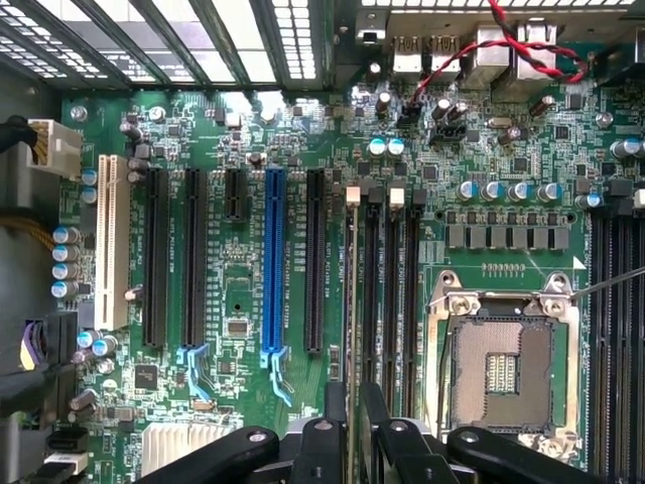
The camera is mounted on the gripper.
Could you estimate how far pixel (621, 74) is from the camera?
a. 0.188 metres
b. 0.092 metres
a
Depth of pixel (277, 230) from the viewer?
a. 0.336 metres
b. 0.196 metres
b
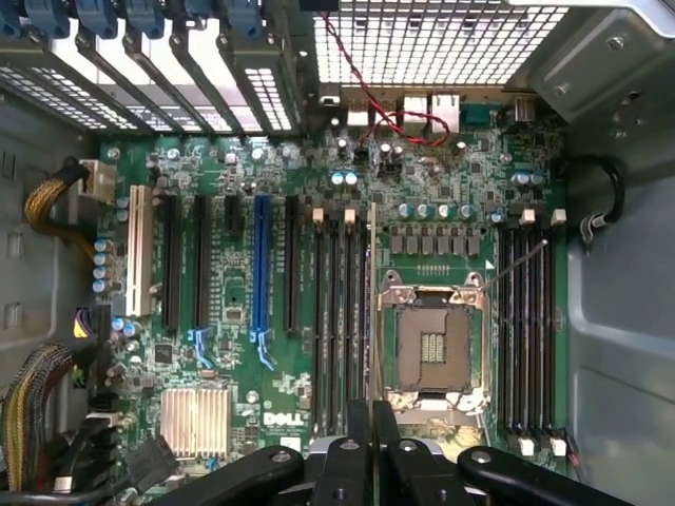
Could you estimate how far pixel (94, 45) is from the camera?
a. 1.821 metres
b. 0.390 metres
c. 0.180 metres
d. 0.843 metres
c
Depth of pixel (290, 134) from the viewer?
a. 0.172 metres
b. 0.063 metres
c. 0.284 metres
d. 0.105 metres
c
